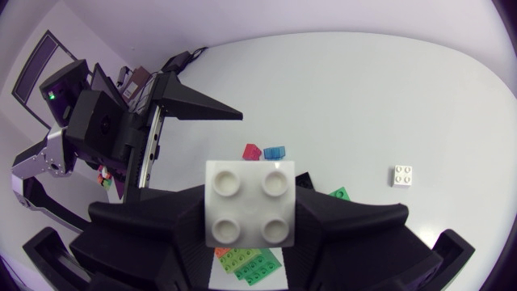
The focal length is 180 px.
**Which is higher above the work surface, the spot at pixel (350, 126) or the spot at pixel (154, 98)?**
spot at pixel (154, 98)

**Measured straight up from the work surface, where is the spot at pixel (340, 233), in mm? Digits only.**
253

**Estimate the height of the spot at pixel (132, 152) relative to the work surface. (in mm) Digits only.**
251

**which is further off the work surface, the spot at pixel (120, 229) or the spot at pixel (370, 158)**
spot at pixel (120, 229)

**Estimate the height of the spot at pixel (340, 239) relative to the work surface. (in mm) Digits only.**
250

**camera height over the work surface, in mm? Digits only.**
305

